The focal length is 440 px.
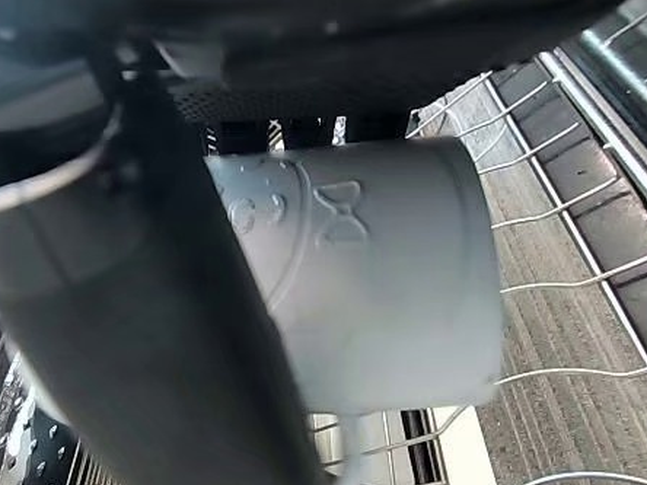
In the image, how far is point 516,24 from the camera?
0.173 ft

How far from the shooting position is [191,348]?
0.05 meters

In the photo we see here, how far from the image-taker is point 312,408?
0.248 ft

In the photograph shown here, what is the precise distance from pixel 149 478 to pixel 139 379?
0.056 feet

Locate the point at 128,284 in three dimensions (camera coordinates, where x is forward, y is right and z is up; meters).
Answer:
(0.049, -0.023, -0.005)

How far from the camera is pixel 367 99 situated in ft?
0.25

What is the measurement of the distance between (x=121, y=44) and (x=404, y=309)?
0.06 metres

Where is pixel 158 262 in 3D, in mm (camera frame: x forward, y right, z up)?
(50, -20, -2)

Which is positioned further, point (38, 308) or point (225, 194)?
point (225, 194)

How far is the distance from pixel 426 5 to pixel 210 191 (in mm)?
33

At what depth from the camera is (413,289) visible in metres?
0.08

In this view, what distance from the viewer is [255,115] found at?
0.267 feet

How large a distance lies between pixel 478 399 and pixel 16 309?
7.1 centimetres

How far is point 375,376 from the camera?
7.6 cm

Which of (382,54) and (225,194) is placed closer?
(382,54)

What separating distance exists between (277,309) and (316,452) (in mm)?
24

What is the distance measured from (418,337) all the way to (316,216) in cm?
2.7

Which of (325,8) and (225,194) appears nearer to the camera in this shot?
(325,8)

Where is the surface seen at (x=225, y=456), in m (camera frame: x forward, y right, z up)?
(0.060, -0.014, -0.030)

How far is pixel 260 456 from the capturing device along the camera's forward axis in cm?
6.3

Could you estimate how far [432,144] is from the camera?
8.6 cm
